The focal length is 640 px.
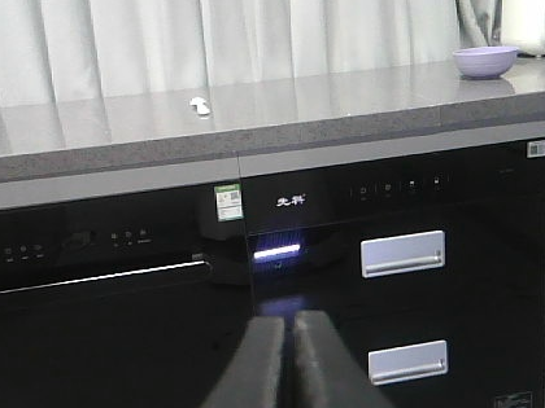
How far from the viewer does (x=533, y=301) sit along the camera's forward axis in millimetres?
1297

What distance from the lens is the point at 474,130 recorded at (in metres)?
1.166

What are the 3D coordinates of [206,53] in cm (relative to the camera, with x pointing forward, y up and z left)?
(166.6, 39.1, 17.0)

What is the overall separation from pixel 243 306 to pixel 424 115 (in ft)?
1.570

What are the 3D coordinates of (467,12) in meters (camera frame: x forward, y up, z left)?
(1.710, 0.514, -0.522)

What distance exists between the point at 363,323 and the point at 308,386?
120.2 centimetres

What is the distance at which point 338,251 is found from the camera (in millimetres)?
1191

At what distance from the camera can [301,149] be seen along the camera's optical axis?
1129mm

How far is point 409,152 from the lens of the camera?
115.4 centimetres

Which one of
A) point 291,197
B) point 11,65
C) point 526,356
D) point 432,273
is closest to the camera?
point 291,197

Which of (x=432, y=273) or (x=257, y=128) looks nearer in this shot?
(x=257, y=128)

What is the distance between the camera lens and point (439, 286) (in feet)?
4.105

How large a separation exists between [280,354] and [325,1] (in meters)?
1.665

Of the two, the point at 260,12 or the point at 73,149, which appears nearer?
the point at 73,149

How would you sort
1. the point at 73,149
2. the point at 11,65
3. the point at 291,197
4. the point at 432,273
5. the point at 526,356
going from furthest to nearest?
the point at 11,65, the point at 526,356, the point at 432,273, the point at 291,197, the point at 73,149

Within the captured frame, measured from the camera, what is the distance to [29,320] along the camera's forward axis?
3.735ft

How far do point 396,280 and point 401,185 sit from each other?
190 millimetres

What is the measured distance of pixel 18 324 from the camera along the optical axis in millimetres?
1136

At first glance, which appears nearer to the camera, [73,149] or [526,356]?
[73,149]

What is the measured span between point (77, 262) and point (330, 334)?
1.088 meters

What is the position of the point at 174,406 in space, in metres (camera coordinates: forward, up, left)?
(1.251, -0.390, 0.188)

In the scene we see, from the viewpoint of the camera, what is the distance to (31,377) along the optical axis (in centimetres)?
117.2

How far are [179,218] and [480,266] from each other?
1.924 ft
